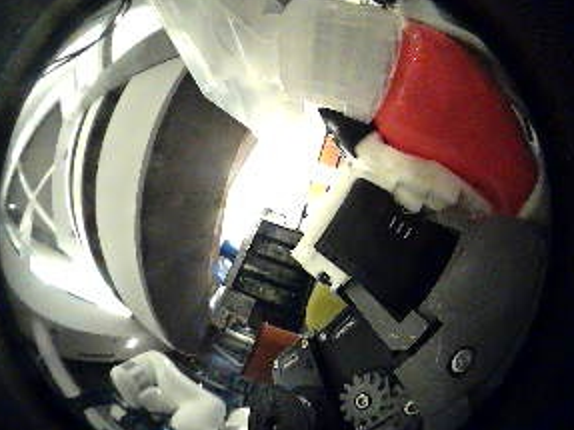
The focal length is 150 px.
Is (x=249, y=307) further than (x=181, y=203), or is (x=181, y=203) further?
(x=249, y=307)

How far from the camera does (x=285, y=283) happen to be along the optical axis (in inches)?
132.77

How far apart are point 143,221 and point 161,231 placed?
0.997 ft

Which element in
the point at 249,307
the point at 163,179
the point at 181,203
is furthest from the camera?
the point at 249,307

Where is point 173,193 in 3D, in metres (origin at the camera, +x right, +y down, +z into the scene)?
(-1.282, -0.264, 1.440)

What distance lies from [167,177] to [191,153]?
40.3 centimetres

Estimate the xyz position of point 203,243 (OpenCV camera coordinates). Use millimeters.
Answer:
(-1426, 473, 2336)

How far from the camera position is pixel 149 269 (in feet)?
4.33

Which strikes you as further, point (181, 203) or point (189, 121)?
point (181, 203)

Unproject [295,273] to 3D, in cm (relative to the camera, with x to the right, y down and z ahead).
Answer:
(20.5, 138.7, 350.5)

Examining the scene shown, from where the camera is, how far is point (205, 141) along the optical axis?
63.62 inches

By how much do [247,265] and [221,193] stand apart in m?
1.91

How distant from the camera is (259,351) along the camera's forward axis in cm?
187.6

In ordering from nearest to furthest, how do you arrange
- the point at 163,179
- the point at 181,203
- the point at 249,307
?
the point at 163,179, the point at 181,203, the point at 249,307

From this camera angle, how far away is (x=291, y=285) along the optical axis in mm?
3362

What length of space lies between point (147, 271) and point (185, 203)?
3.231ft

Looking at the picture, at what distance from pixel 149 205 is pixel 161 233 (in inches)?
16.38

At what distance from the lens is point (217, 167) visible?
205.0 centimetres

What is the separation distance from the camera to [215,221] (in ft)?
8.19

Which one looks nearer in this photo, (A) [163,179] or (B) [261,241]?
(A) [163,179]

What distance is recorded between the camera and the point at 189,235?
193.2 centimetres

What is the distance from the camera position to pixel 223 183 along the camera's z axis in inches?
92.19

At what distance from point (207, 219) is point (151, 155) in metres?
1.40
